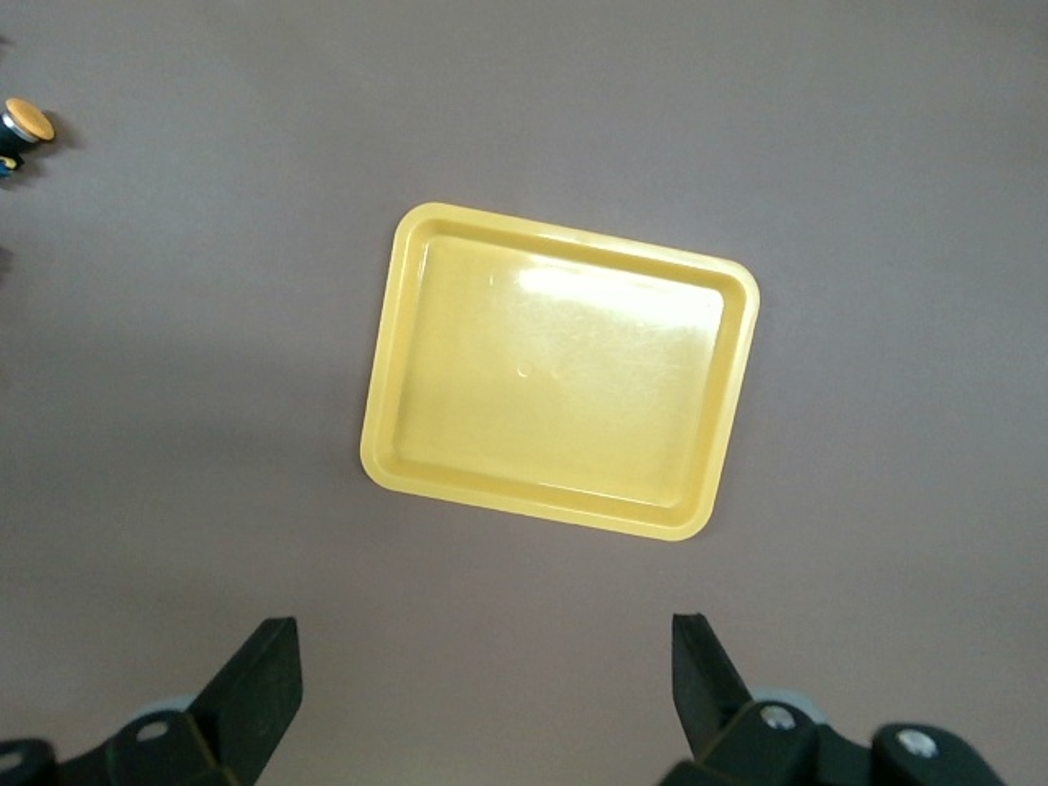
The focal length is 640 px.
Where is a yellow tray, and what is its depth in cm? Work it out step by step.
Pixel: (559, 372)
Edges: (379, 339), (734, 408)
Size in pixels = √((734 - 379)² + (408 - 339)²) = 362 px
True size ≈ 33.2 cm
Depth = focal length × true size / size in pixels = 640 × 33.2 / 362 = 58.7 cm
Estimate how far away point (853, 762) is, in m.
0.100
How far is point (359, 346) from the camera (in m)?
0.599
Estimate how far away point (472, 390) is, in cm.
60.4
